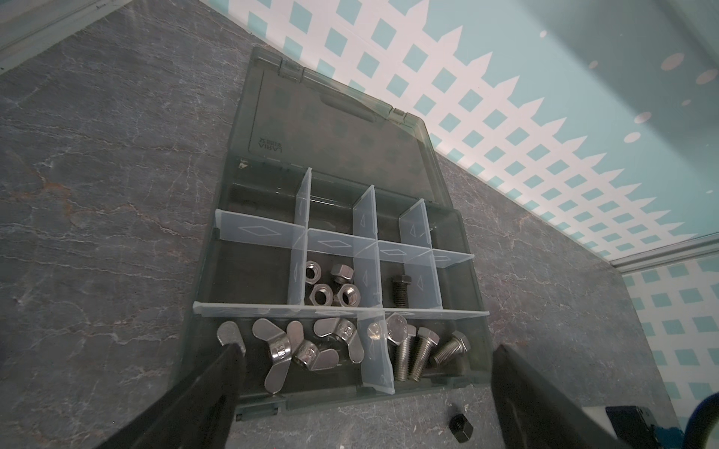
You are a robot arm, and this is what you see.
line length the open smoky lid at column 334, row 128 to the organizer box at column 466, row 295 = 28.2 centimeters.
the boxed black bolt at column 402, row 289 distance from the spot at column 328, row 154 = 19.4 centimeters.
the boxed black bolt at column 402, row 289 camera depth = 30.2 centimeters.
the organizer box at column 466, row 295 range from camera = 32.1 centimeters.
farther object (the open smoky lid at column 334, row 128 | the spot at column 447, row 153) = The spot at column 447, row 153.
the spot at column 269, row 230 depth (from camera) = 22.5 centimeters.
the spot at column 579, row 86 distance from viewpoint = 39.5 centimeters.
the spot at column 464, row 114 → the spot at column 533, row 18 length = 14.9 centimeters.
